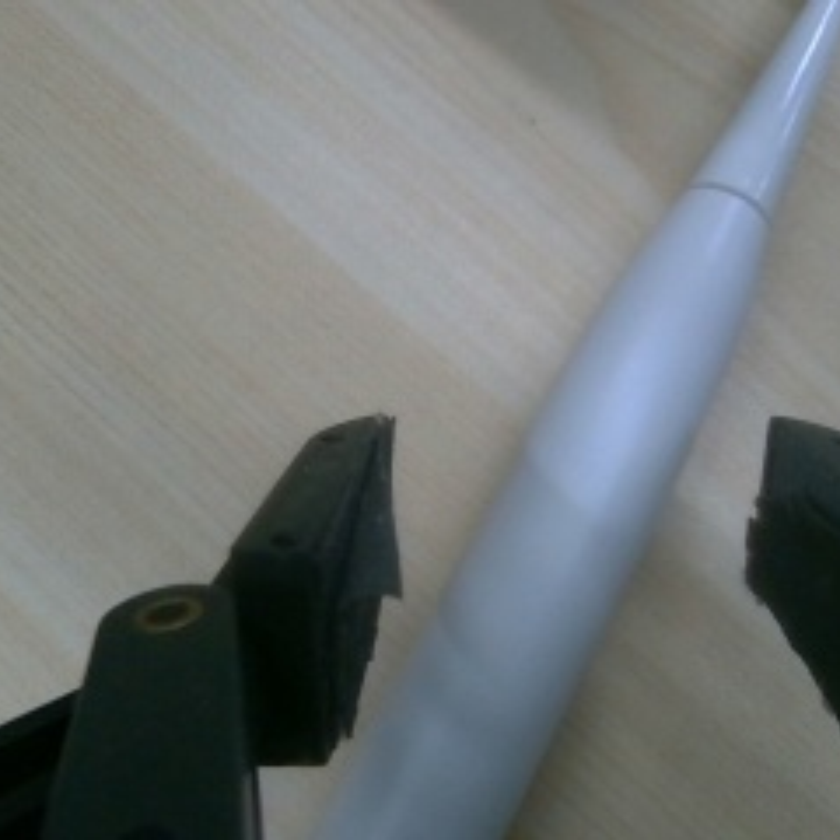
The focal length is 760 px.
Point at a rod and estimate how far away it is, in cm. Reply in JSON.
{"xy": [460, 740], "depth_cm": 11.2}
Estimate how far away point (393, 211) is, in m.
0.147
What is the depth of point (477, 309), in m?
0.143
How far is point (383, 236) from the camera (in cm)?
14.6
